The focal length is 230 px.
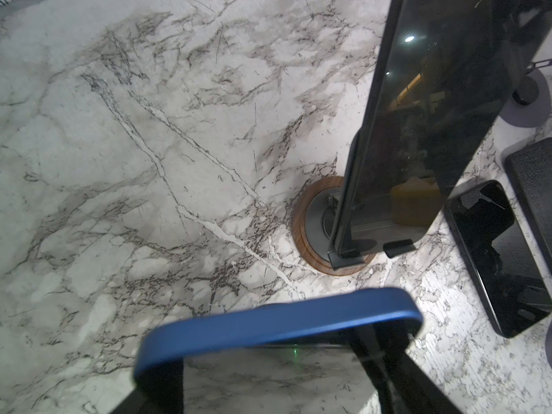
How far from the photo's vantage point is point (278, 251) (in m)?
0.22

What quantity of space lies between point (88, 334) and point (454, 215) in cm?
35.5

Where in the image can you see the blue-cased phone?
(277, 318)

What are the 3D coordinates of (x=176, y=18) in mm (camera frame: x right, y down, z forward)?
(-99, -177, 239)

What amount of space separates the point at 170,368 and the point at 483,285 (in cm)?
29.5

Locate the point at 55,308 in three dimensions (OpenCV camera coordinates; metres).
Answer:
(-0.184, 0.079, 0.197)

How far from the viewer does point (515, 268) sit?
9.16 inches

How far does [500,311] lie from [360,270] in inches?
5.92

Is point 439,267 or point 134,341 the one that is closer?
point 134,341

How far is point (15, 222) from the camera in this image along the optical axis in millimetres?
202

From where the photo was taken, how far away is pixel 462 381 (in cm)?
22.1

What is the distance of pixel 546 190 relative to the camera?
25.1cm

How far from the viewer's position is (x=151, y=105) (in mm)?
226

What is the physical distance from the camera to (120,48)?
0.753 ft

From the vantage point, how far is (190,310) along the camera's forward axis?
0.21 metres

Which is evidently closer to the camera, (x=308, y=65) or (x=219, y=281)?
(x=219, y=281)

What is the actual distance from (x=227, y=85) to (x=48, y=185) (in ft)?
0.59
